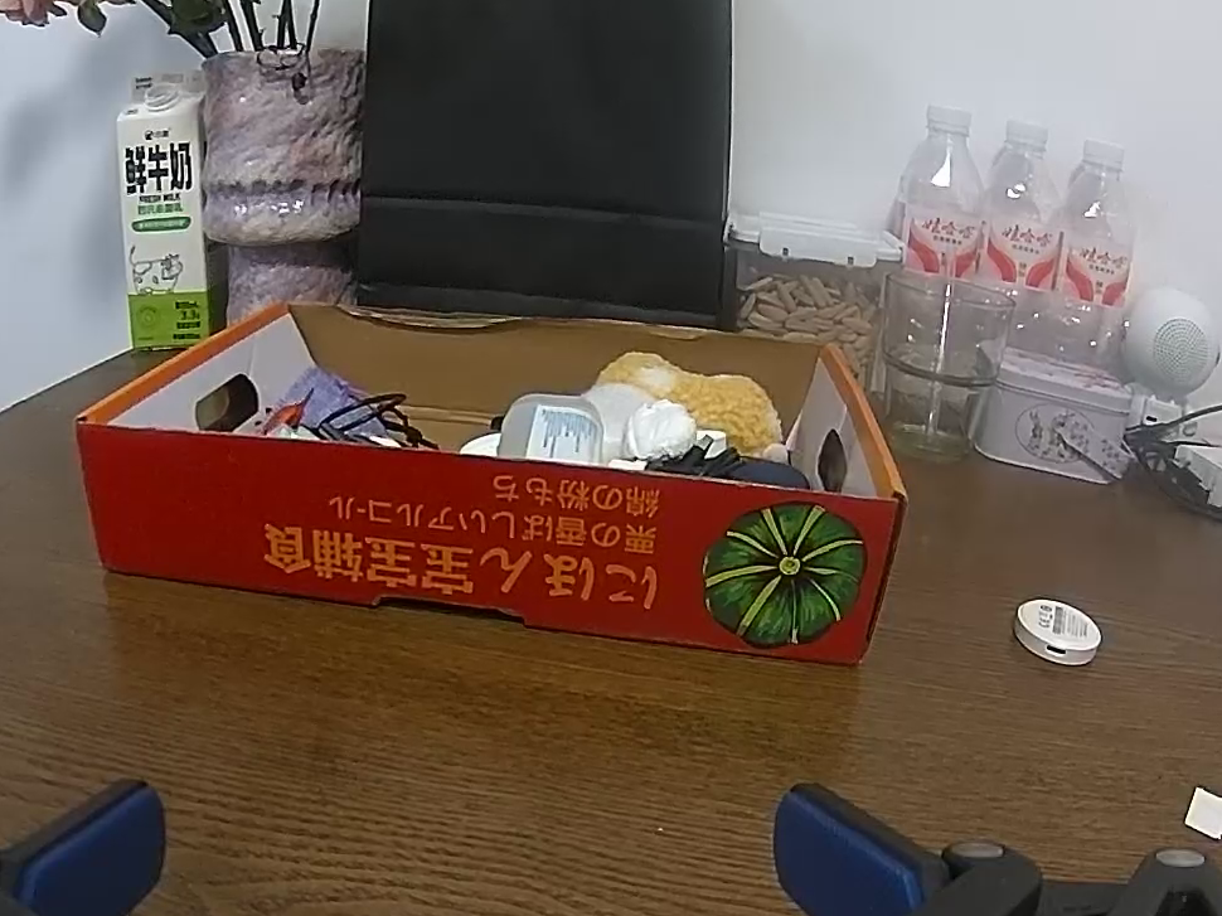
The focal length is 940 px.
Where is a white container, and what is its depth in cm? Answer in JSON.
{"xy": [558, 427], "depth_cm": 36.9}
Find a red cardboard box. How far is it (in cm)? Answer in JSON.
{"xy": [471, 560], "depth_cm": 35.4}
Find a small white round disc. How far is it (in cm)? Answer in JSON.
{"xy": [1056, 631], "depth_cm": 34.6}
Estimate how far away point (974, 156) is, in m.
0.573
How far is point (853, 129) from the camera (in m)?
0.605
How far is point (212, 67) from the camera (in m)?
0.608
